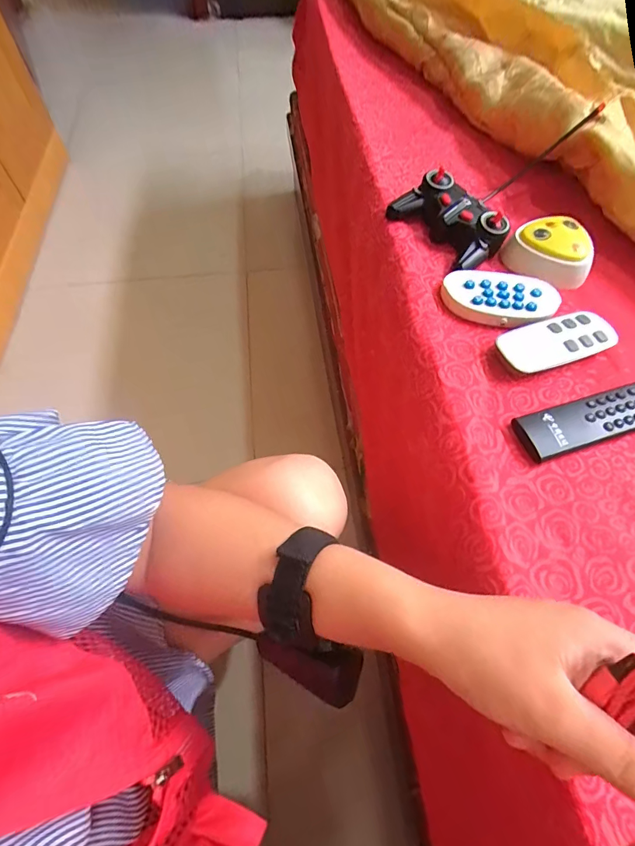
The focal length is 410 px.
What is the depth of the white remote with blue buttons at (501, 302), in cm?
41.8
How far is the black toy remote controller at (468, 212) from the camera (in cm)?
47.8
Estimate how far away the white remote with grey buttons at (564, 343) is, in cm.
38.7
